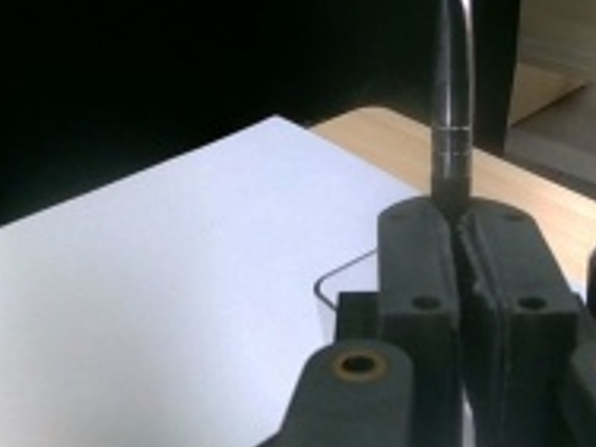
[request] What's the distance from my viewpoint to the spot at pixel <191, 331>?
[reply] It's about 38.5 centimeters away.
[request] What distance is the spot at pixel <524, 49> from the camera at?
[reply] It's 162.1 centimeters away.
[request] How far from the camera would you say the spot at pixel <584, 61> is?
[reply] Close to 149.4 centimeters.
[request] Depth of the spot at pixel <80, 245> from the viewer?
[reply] Roughly 47.6 centimeters.
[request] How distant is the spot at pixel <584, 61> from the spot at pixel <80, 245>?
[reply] 134.8 centimeters
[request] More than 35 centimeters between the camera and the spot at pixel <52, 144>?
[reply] yes
